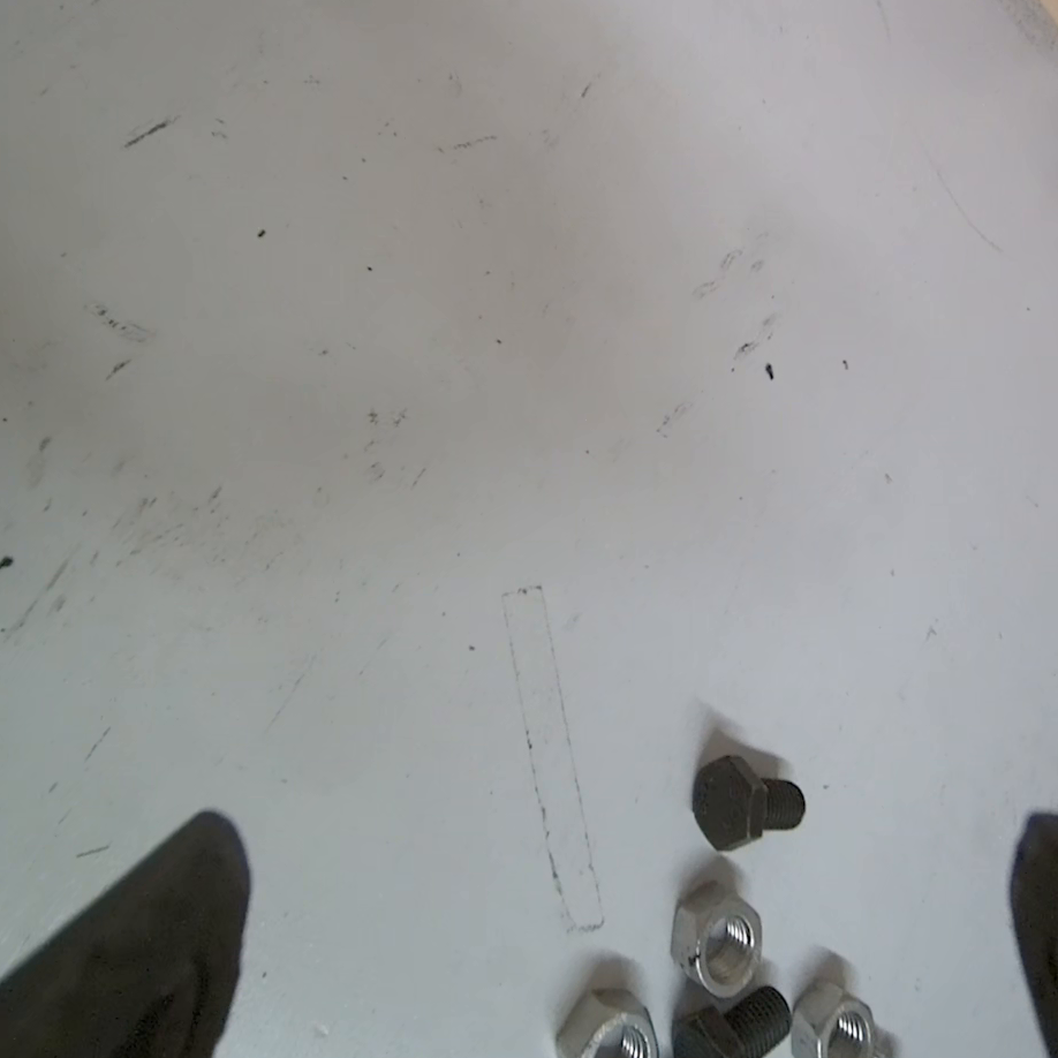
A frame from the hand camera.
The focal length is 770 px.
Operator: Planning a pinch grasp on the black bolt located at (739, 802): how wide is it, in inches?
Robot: 1.2 inches
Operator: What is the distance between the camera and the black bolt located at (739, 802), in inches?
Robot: 8.8 inches
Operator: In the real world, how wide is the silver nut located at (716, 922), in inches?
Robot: 1.1 inches
